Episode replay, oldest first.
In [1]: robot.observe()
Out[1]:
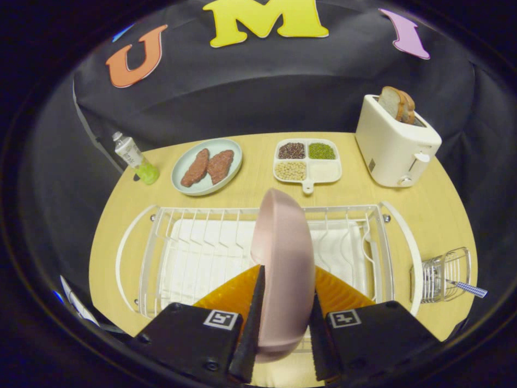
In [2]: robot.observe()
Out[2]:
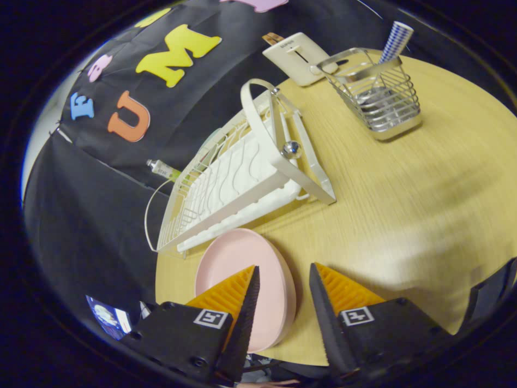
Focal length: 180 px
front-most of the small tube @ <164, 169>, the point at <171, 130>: small tube @ <164, 169>
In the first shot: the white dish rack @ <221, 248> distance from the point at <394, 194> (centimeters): 40.9
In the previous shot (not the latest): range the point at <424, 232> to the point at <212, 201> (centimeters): 50.8
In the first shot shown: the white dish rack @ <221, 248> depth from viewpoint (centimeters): 31.5
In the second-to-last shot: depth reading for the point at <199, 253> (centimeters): 31.7
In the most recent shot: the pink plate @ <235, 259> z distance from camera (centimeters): 24.6
